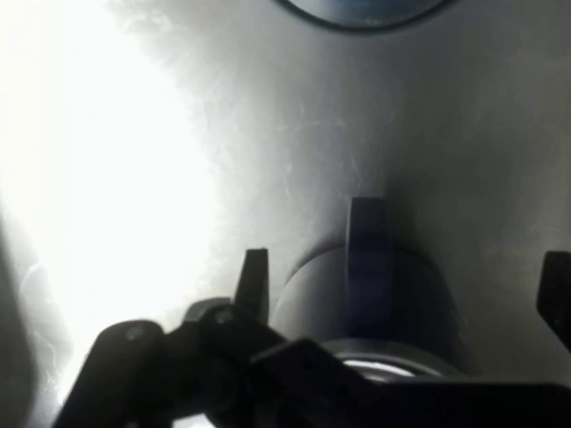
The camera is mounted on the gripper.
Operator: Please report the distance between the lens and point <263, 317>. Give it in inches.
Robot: 5.4 inches
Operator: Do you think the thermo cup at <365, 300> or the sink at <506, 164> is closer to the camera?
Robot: the thermo cup
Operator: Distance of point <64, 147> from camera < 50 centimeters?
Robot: yes
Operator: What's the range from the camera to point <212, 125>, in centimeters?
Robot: 23.1 centimeters
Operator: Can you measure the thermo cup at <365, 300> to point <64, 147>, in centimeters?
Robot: 16.6 centimeters
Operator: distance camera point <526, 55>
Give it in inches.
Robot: 7.9 inches
